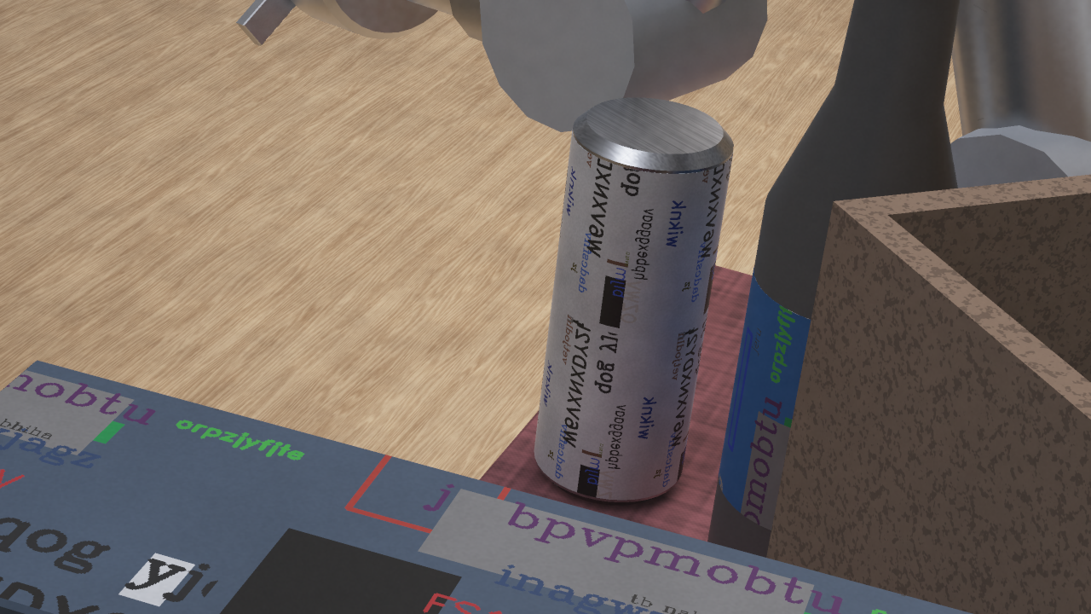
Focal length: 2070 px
Prompt: Give me the depth of the can at (631, 298).
A) 67.4cm
B) 94.8cm
Response: A) 67.4cm

Prompt: In terms of depth, which comes first from the camera: the spot at pixel (917, 110) or the spot at pixel (490, 178)?
A) the spot at pixel (917, 110)
B) the spot at pixel (490, 178)
Response: A) the spot at pixel (917, 110)

Prompt: Find the depth of the spot at pixel (759, 530).
A) 64.4cm
B) 297.4cm
C) 30.0cm
D) 138.4cm
Response: A) 64.4cm

Prompt: Find the depth of the spot at pixel (848, 400).
A) 43.1cm
B) 67.5cm
C) 27.5cm
Response: A) 43.1cm

Prompt: Is the spot at pixel (1019, 587) or the spot at pixel (507, 329) the nearer one?
A) the spot at pixel (1019, 587)
B) the spot at pixel (507, 329)
Response: A) the spot at pixel (1019, 587)

